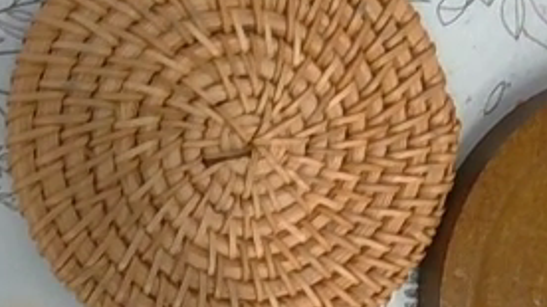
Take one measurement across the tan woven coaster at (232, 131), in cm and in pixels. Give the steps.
Physical size ~ 9.5 cm
Opposite edges: (21, 202), (436, 63)
Size in the image = sqrt((436 - 21)**2 + (202 - 63)**2) = 438 px
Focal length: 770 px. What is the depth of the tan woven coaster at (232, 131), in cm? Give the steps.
Depth = focal length * physical size / size in the image = 770 * 9.5 / 438 = 16.7 cm
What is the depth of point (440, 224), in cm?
18.3
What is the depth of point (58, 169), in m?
0.154
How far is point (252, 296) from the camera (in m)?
0.172
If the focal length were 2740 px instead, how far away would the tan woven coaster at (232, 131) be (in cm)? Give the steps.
Depth = focal length * physical size / size in the image = 2740 * 9.5 / 438 = 59.4 cm
